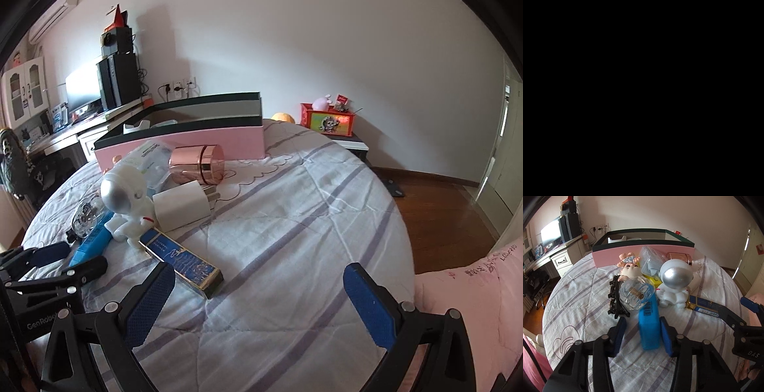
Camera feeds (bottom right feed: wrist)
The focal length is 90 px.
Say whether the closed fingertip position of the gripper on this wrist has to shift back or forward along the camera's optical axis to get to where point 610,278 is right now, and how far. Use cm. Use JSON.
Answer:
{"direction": "forward", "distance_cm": 5.1}

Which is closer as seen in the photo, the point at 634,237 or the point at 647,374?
the point at 647,374

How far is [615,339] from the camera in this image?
0.07m

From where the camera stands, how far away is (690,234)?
113.6 cm

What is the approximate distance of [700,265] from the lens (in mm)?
228

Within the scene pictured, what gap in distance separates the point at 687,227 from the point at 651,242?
4.785ft

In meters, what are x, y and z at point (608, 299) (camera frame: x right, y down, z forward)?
(-0.054, 0.007, 0.144)

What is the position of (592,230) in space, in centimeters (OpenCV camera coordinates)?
(-69.2, -91.8, 93.3)

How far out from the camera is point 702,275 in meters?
0.19

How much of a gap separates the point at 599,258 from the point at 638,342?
0.20 meters

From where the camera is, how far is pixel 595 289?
6.33 inches

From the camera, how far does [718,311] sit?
0.11m

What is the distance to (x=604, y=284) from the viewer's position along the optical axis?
0.17 metres

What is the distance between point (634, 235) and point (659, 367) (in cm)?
45.2

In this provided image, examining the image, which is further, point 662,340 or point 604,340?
point 662,340

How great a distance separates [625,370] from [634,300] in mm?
87

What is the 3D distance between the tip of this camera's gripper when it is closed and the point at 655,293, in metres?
0.05

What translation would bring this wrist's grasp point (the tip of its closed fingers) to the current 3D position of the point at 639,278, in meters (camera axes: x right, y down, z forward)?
(-0.003, -0.061, 0.015)

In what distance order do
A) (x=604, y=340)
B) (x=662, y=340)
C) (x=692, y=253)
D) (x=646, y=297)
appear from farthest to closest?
1. (x=692, y=253)
2. (x=646, y=297)
3. (x=662, y=340)
4. (x=604, y=340)

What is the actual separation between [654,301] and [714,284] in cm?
16.5

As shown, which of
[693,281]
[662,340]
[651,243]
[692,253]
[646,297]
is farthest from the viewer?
[692,253]

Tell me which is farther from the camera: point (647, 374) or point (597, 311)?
point (597, 311)

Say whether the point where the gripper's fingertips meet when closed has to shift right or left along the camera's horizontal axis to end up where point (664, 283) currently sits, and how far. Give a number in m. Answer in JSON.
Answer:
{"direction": "right", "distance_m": 0.031}

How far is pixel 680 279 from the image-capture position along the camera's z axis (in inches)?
4.27

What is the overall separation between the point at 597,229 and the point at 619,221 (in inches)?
12.63

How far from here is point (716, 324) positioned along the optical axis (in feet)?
0.35

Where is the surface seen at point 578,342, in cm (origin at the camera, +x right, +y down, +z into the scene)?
(-5.7, 4.3, 6.2)
